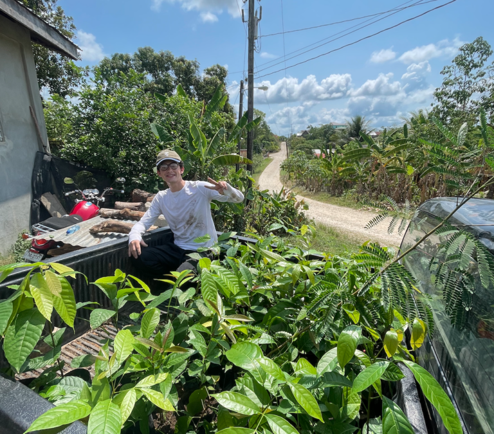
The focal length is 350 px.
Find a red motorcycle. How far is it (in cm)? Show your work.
Position in the image: (66, 221)
Edge pixels: (24, 257), (123, 177)
Size in pixels = sqrt((123 - 24)**2 + (257 - 177)**2) = 127 px
True size ~ 146.0 cm
Depth = focal length * true size / size in pixels = 350 * 146.0 / 127 = 402.4 cm
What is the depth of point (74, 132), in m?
5.70
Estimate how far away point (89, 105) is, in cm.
566.7
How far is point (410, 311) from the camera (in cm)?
149.2
